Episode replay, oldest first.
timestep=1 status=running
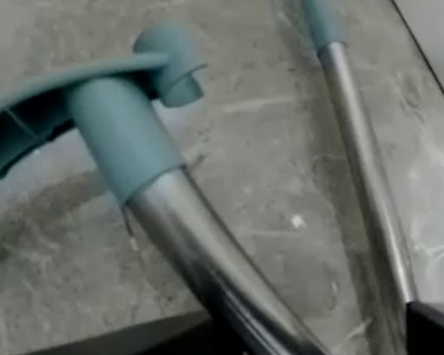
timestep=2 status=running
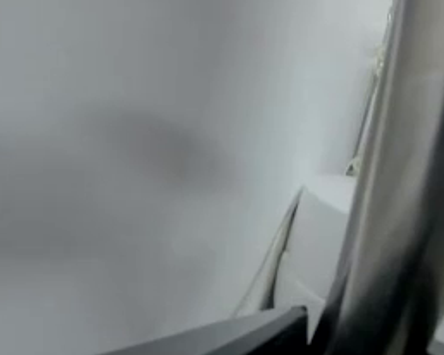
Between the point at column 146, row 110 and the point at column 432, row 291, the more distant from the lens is the point at column 146, row 110.
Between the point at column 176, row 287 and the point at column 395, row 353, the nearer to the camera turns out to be the point at column 395, row 353.
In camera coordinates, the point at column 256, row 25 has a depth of 163 millimetres.
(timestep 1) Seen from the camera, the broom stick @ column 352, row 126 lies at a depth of 108 millimetres.
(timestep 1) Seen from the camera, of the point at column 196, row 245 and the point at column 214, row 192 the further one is the point at column 214, row 192.
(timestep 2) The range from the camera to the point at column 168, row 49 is 112 millimetres.
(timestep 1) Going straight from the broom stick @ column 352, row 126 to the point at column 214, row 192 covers 71 millimetres.
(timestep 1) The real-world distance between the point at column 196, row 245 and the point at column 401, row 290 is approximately 93 millimetres.
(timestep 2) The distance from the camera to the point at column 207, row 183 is 174 millimetres.
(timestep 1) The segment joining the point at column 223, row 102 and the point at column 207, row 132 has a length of 18 millimetres.
